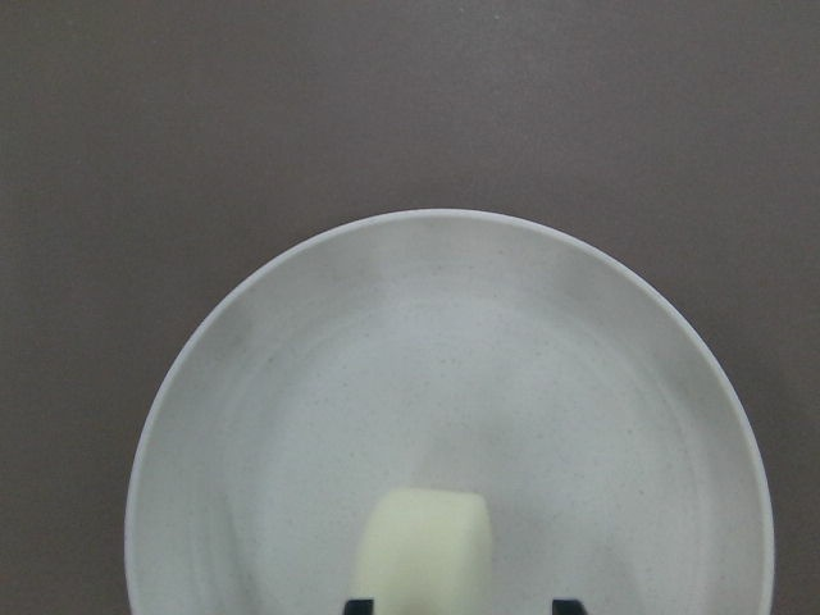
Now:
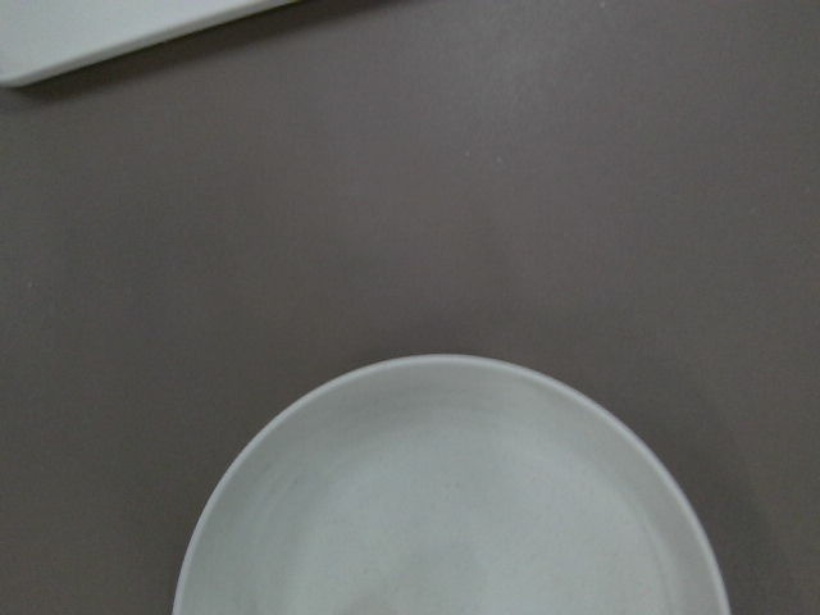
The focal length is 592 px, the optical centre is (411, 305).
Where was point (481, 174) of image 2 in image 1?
out of view
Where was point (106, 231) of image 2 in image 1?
out of view
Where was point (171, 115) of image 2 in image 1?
out of view
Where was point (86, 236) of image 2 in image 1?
out of view
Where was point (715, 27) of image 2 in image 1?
out of view
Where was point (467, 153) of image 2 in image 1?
out of view
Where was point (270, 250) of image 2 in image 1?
out of view
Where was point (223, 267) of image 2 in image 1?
out of view
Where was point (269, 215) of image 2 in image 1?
out of view
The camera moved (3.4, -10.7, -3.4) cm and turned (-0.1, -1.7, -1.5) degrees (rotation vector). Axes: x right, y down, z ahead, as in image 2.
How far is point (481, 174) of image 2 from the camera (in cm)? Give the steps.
Match in image 1: out of view, so can't triangulate
Estimated depth ≈ 26.3 cm
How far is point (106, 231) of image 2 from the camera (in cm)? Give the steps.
Match in image 1: out of view, so can't triangulate
Estimated depth ≈ 28.1 cm
